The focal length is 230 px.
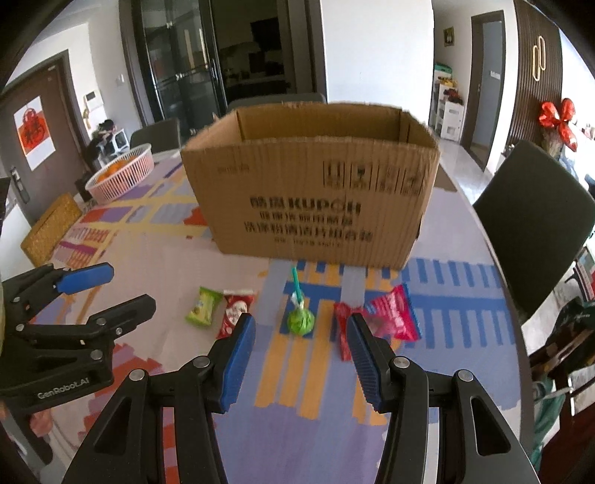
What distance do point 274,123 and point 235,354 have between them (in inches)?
11.65

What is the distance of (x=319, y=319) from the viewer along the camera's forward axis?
0.728 feet

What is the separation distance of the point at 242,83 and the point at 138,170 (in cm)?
315.2

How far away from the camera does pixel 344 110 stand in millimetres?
248

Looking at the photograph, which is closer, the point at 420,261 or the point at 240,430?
the point at 240,430

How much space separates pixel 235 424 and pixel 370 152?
24.8cm

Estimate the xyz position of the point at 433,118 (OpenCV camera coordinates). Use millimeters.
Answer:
(2176, -2262, 2812)

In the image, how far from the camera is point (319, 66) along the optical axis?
36.93 inches

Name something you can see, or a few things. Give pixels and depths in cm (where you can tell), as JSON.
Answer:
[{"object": "pink-red packet", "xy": [394, 313], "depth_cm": 18.5}, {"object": "green lollipop", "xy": [300, 322], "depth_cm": 19.9}, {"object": "open cardboard box", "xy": [316, 194], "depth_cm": 19.1}, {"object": "green snack packet", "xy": [203, 306], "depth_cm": 22.6}, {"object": "red snack packet", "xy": [235, 312]}, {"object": "woven mat", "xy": [50, 227]}]

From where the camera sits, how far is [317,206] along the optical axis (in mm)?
202

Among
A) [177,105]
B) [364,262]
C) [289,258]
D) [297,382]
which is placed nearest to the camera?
[297,382]

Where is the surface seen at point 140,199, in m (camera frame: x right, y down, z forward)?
(-0.392, -0.138, 0.447)

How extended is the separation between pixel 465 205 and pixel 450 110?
10.795ft

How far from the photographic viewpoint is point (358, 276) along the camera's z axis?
253 millimetres

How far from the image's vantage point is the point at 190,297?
251mm

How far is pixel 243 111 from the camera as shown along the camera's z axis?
0.269 meters

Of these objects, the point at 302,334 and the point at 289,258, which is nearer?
the point at 302,334

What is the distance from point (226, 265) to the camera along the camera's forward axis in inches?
11.04
